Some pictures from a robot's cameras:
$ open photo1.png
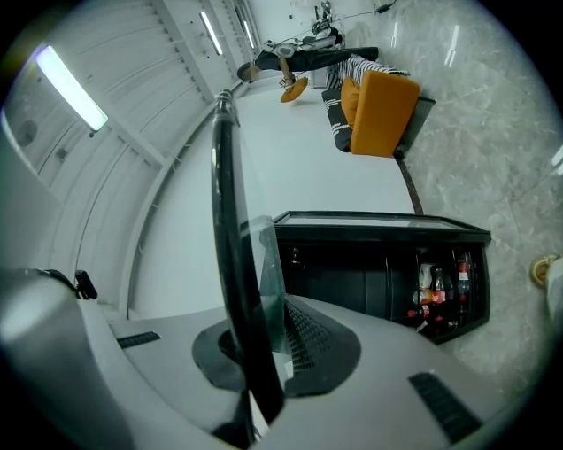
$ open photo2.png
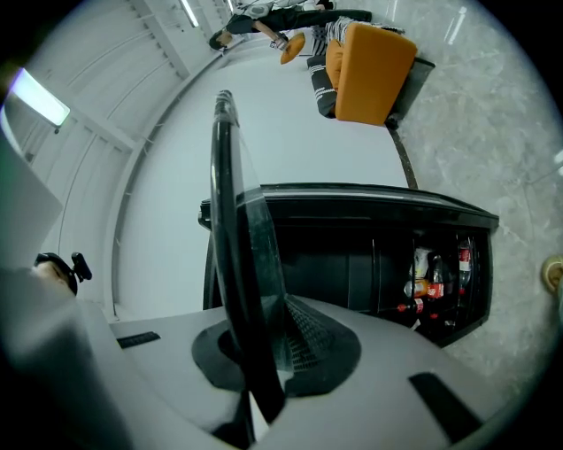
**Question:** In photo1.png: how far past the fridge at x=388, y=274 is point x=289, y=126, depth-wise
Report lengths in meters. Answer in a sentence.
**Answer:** It's 0.749 metres deeper.

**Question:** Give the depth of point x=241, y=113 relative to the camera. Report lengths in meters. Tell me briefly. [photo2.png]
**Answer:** Somewhere near 0.954 metres.

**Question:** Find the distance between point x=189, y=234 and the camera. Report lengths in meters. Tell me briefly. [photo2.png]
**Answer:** About 0.767 metres.

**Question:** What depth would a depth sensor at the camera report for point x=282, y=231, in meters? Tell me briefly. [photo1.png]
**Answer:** 0.411 metres from the camera.

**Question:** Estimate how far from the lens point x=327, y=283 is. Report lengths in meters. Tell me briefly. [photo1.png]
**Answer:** Roughly 0.608 metres.

